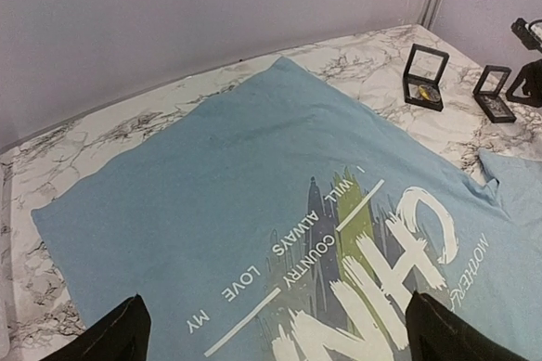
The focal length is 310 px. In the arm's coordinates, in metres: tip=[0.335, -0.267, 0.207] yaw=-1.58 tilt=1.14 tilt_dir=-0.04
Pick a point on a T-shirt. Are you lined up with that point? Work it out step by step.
T-shirt: at (276, 225)
Spot straight below the gripper: (267, 358)
Gap right in the picture ≈ 0.010 m
Gap up in the picture ≈ 0.139 m
Picture right, in the arm's axes = (cos(yaw), sin(yaw)) = (cos(-1.58), sin(-1.58)) = (-0.009, -1.000)
Picture up, in the arm's axes = (-sin(yaw), cos(yaw)) = (1.000, -0.009)
Move = gap right × picture right + gap up × picture up = 0.010 × (-0.009, -1.000) + 0.139 × (1.000, -0.009) = (0.139, -0.011) m
New position = tip + move = (0.335, -0.267) + (0.139, -0.011) = (0.474, -0.278) m
Length of the move = √(0.139² + (-0.011)²) = 0.139 m
Lined up (within 0.02 m)? 0.139 ≥ 0.02, so no
